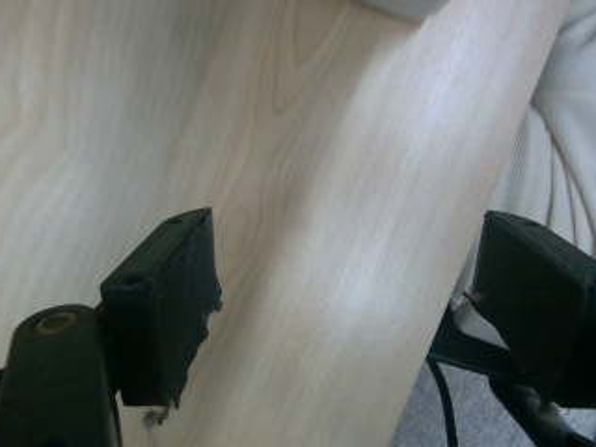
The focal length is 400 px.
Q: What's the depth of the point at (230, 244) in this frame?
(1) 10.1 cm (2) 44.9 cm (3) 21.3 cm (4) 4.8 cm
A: (3)
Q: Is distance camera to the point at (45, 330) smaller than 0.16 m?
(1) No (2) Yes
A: (2)
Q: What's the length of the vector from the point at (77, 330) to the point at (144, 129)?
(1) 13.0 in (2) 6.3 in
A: (2)
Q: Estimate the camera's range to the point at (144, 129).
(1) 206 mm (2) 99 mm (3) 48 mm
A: (1)
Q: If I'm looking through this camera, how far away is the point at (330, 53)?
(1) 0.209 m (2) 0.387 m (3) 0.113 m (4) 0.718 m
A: (1)
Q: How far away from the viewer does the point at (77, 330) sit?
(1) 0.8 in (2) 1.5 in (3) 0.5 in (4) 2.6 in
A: (4)
